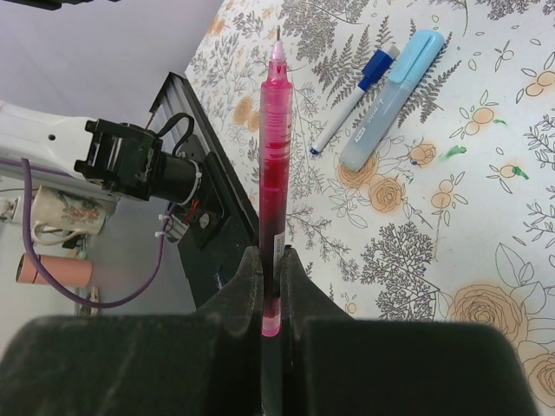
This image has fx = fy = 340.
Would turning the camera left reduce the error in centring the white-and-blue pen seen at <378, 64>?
No
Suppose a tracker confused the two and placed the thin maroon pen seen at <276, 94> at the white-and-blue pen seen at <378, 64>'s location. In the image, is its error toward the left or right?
Right
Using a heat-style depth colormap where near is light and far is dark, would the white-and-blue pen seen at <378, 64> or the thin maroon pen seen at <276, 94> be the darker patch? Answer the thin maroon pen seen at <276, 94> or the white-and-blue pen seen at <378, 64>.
The white-and-blue pen
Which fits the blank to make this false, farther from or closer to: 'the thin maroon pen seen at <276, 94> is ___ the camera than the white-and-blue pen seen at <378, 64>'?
Farther from
